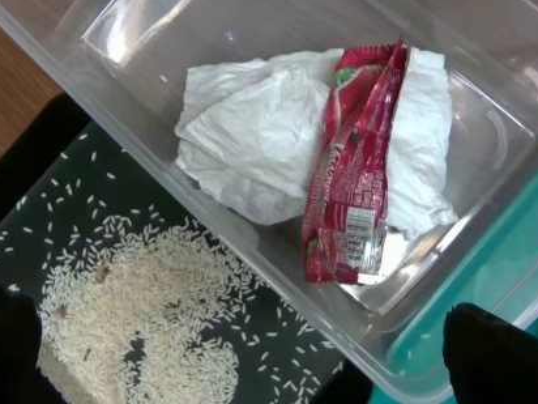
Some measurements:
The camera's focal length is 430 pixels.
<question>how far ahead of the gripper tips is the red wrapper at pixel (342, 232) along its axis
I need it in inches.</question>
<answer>about 5.0 in</answer>
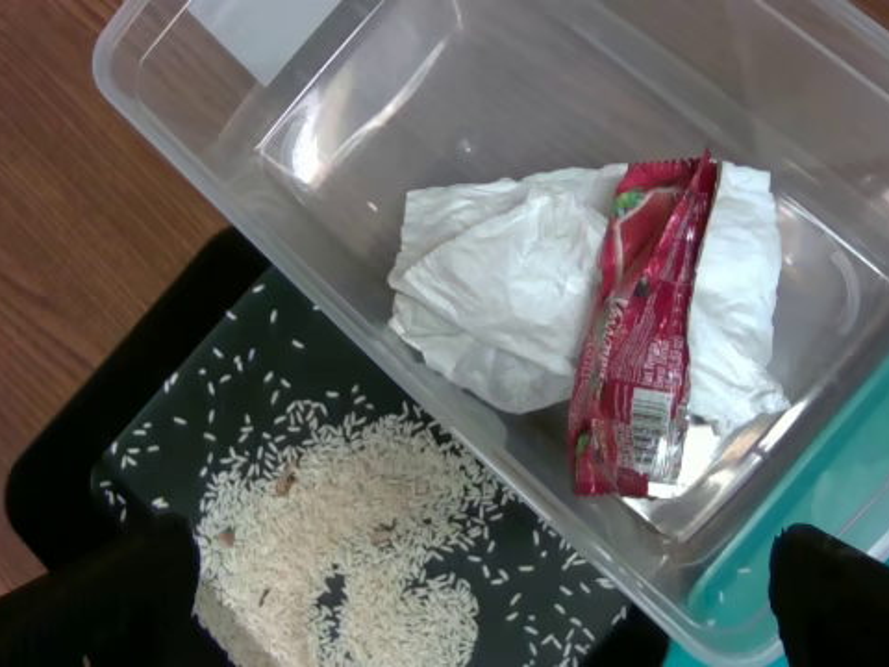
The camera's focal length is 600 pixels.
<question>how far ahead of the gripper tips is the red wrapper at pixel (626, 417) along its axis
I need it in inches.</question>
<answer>about 5.1 in</answer>
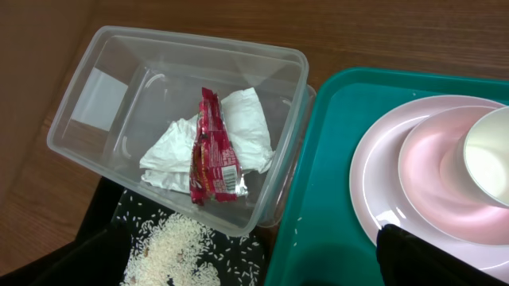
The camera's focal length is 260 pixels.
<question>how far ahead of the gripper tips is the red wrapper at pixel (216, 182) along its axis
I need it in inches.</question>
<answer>about 6.8 in</answer>
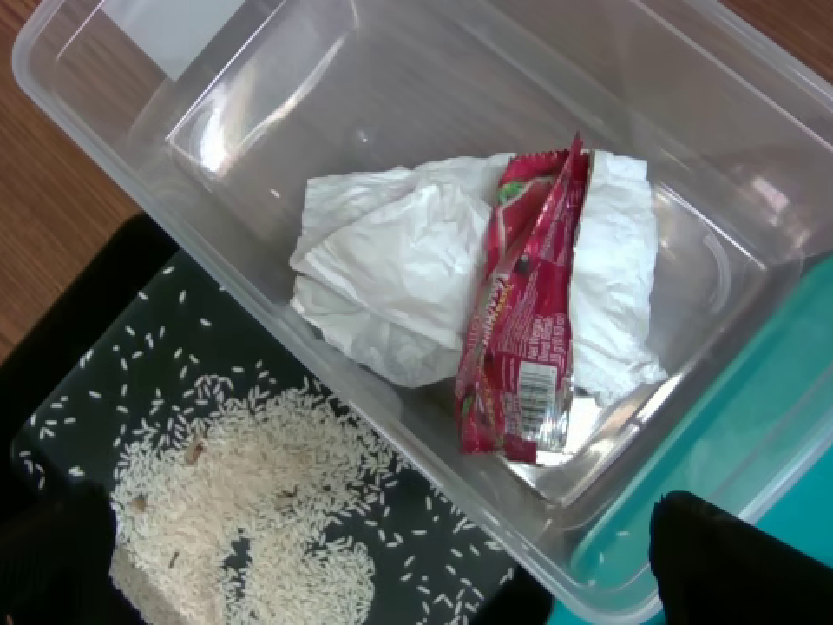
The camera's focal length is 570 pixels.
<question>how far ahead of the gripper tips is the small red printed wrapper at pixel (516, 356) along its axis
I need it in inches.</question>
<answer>about 5.4 in</answer>
